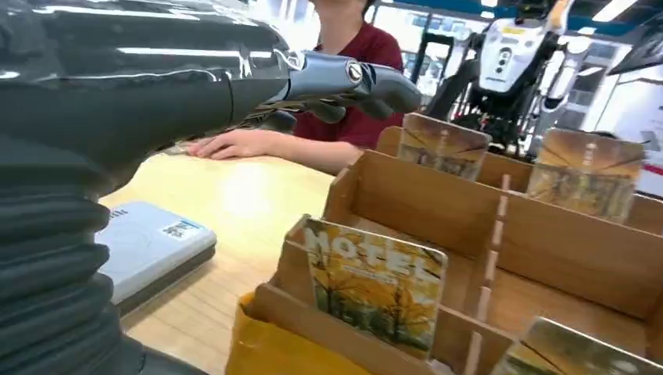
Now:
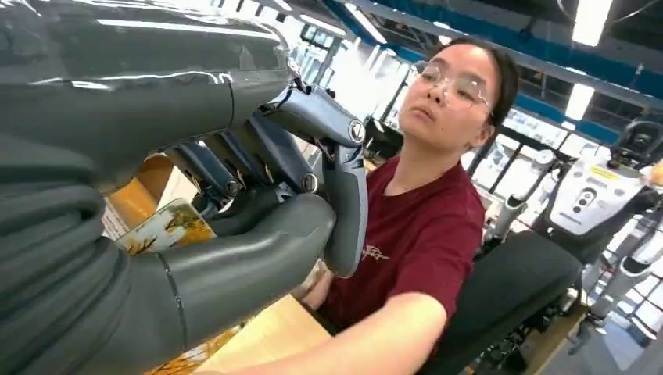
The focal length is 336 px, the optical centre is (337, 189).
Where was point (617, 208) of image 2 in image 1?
[530, 58]
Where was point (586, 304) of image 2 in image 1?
[524, 154]
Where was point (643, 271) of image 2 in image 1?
[558, 105]
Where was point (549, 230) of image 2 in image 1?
[483, 99]
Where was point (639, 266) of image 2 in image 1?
[555, 102]
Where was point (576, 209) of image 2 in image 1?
[498, 70]
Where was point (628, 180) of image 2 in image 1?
[533, 30]
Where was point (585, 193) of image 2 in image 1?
[503, 53]
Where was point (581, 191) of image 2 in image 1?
[499, 52]
